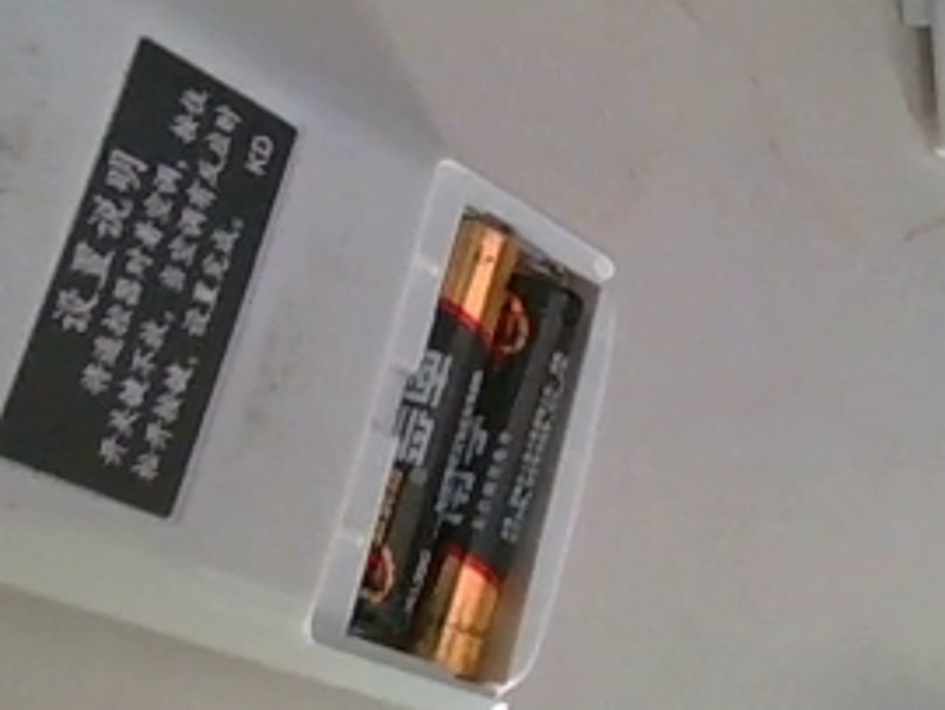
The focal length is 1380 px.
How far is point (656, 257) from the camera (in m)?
0.18
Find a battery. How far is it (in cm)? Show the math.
Pixel: (442, 389)
Edge pixels: (376, 637), (488, 222)
Span in the image = sqrt((488 - 376)^2 + (637 - 222)^2) = 430 px
Actual span ≈ 4.3 cm
Depth = focal length * actual span / span in the image = 1380 * 4.3 / 430 = 13.8 cm
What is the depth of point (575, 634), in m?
0.17
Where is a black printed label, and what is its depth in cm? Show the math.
Pixel: (131, 337)
Edge pixels: (79, 483), (226, 86)
Span in the image = sqrt((226 - 79)^2 + (483 - 86)^2) = 423 px
Actual span ≈ 3.6 cm
Depth = focal length * actual span / span in the image = 1380 * 3.6 / 423 = 11.7 cm
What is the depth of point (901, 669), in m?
0.22
